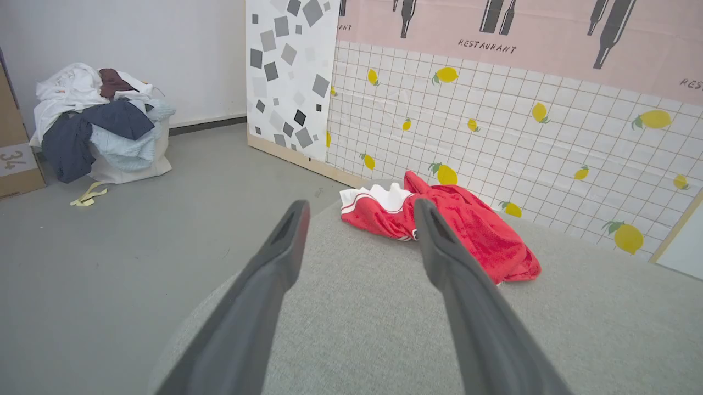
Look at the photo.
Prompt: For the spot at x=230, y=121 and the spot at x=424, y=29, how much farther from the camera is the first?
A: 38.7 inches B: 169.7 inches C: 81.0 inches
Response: A

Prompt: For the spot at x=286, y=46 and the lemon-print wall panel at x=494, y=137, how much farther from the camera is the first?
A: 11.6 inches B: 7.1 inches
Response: A

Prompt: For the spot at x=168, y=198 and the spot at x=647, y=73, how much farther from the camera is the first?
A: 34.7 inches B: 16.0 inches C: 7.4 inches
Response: B

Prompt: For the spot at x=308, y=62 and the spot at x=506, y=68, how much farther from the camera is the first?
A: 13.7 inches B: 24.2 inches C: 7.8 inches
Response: A

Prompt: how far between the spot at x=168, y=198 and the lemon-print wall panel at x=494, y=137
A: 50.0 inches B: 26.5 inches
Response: A

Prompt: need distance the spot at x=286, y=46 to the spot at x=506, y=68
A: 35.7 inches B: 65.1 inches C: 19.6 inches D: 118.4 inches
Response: A

